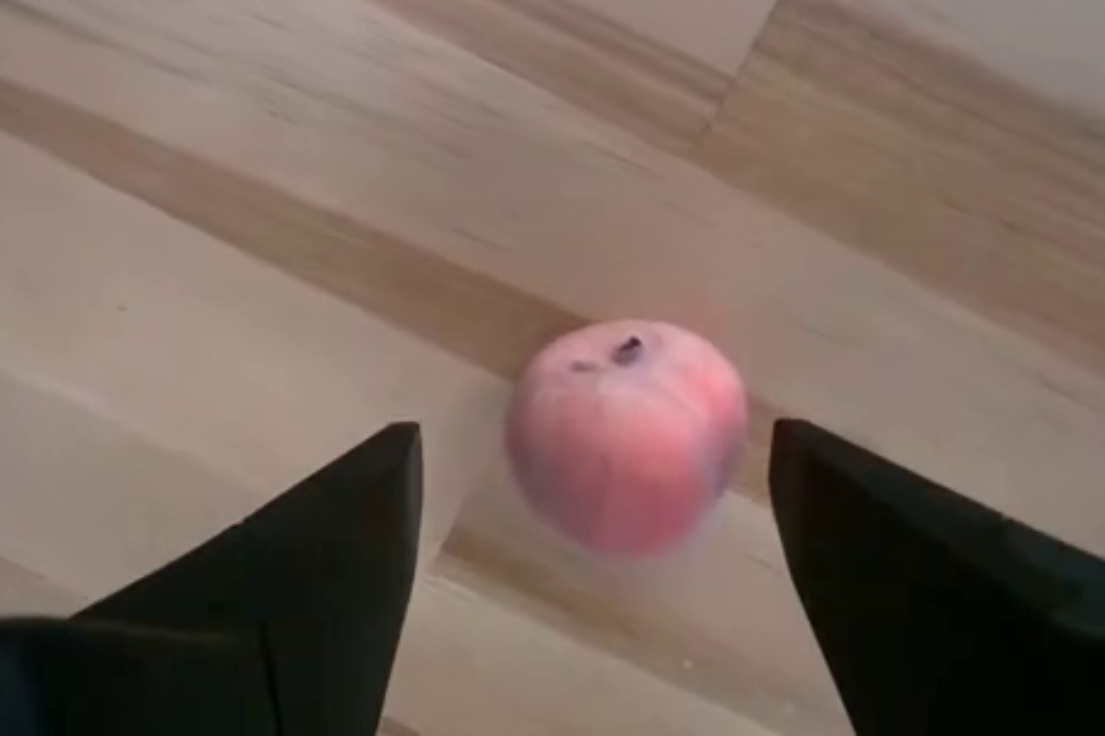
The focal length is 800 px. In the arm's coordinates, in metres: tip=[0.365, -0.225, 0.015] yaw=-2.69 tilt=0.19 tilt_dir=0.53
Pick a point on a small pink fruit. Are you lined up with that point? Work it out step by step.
Small pink fruit: pixel (628, 400)
Going straight down, the gripper lands at: (608, 453)
Error right in the image ≈ 0.002 m
Error up in the image ≈ 0.009 m
Image right, in the arm's axes = (cos(yaw), sin(yaw)) = (cos(-2.69), sin(-2.69)) = (-0.900, -0.436)
Image up, in the arm's axes = (-sin(yaw), cos(yaw)) = (0.436, -0.900)
Move = error right × image right + error up × image up = 0.002 × (-0.900, -0.436) + 0.009 × (0.436, -0.900) = (0.002, -0.009) m
Target = tip + move = (0.365, -0.225) + (0.002, -0.009) = (0.367, -0.234) m
Distance to move = √(0.002² + (-0.009)²) = 0.009 m
Lined up (within 0.02 m)? 0.009 < 0.02, so yes
